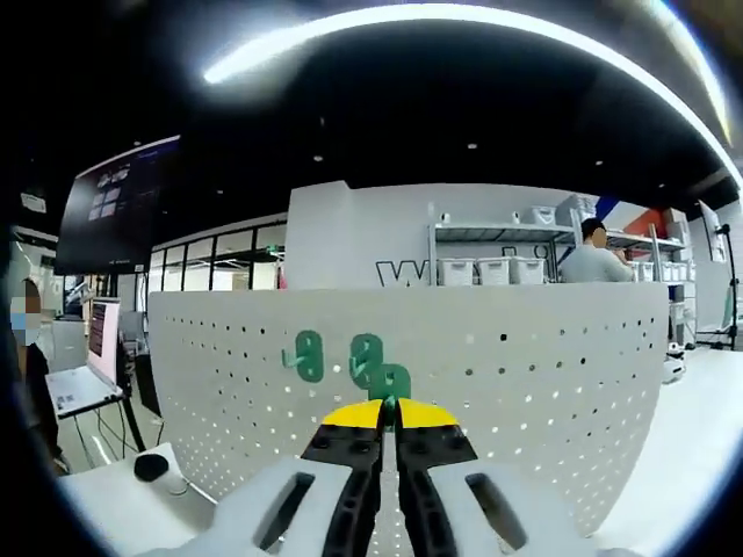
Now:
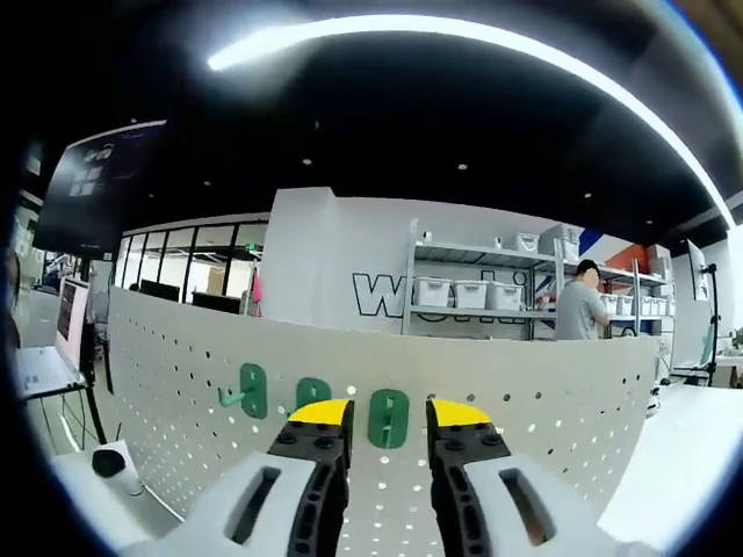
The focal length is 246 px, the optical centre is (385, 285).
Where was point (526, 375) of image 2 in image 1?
[548, 314]
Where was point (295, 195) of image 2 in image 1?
[310, 192]
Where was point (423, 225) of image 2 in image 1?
[440, 208]
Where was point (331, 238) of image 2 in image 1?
[351, 230]
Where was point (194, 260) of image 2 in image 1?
[216, 269]
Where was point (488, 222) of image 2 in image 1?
[504, 198]
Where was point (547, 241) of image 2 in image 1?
[564, 213]
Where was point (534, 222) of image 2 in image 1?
[550, 194]
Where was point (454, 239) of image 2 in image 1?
[472, 219]
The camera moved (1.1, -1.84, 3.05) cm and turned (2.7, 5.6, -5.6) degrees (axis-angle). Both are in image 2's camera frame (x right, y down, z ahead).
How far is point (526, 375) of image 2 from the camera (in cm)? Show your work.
In image 1: (548, 314)
Lens distortion: too large to triangulate
Depth by eye ≈ 13.6 cm
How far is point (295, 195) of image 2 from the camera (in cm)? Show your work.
In image 1: (310, 192)
Lens distortion: too large to triangulate
Depth by eye ≈ 277.3 cm
